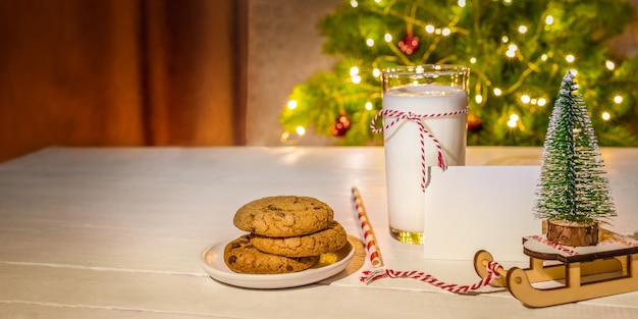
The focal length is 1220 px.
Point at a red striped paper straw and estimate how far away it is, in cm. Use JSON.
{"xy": [367, 230], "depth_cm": 103.3}
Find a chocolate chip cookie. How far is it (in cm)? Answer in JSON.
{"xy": [303, 243], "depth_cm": 90.0}
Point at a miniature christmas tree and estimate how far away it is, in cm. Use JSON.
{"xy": [573, 170], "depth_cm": 89.5}
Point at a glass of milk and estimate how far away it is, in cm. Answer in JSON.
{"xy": [420, 140], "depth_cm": 100.2}
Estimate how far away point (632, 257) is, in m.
0.89
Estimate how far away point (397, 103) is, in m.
1.00
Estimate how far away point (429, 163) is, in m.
1.01
